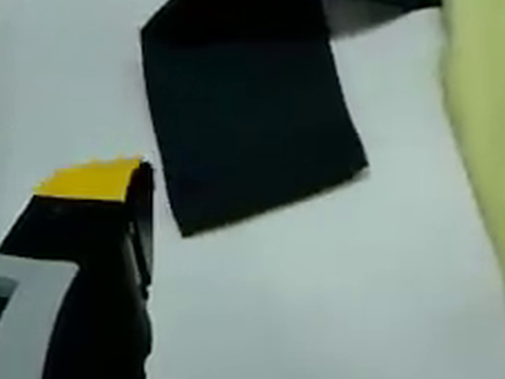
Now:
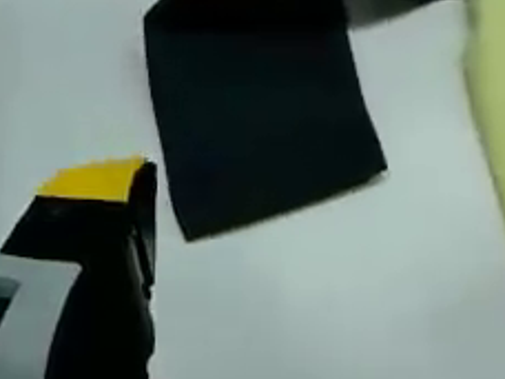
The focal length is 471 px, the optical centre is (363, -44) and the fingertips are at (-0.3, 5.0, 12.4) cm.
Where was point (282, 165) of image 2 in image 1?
[271, 165]
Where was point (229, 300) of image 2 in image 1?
[225, 299]
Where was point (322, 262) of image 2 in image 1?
[310, 256]
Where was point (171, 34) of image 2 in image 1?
[167, 47]
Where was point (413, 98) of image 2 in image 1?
[392, 102]
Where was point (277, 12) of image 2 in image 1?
[264, 24]
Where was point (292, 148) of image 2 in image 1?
[280, 150]
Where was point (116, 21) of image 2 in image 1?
[113, 36]
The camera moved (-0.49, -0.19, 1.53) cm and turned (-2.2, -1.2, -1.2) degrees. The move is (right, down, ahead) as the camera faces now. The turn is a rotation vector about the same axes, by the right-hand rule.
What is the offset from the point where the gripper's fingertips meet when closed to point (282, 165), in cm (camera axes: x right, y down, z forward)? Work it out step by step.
In image 1: (271, 165)
Lens distortion: too large to triangulate
Depth by eye ≈ 17.5 cm
Right of the camera ≈ -3.3 cm
Down from the camera ≈ 8.4 cm
Offset = (right, down, depth) − fingertips = (-3.3, 8.4, 17.5) − (-0.3, 5.0, 12.4) = (-3.0, 3.4, 5.1) cm
Between the fingers? no
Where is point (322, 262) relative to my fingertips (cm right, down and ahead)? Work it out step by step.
In image 1: (310, 256)
Lens distortion: large, but it mostly cancels out here
With the camera's turn undone = (310, 256) rotated by (2.2, 1.2, 1.2) degrees = (315, 230)
Shift in y = 230 − 262 = -32 px
Pixels from centre = 230 − (-44) = 274 px
Depth = (focal length × move down − pixels from centre × move ahead) / shift = (471 × (-0.19) − 274 × 1.53) / (-32) = (-89.49 − 419.22) / (-32) = -508.71 / (-32) = 15.9 cm
Right of the camera ≈ -1.6 cm
Down from the camera ≈ 12.2 cm
Offset = (right, down, depth) − fingertips = (-1.6, 12.2, 15.9) − (-0.3, 5.0, 12.4) = (-1.3, 7.2, 3.5) cm
Between the fingers? no
